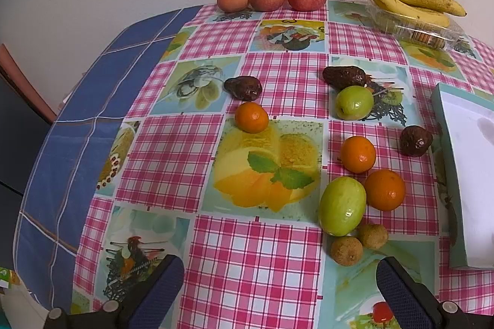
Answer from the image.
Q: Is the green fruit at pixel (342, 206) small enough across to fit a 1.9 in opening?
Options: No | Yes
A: Yes
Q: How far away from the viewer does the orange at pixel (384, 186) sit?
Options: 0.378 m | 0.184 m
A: 0.184 m
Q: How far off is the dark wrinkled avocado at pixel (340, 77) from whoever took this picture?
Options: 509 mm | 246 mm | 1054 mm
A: 246 mm
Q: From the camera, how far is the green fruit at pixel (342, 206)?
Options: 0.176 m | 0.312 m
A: 0.176 m
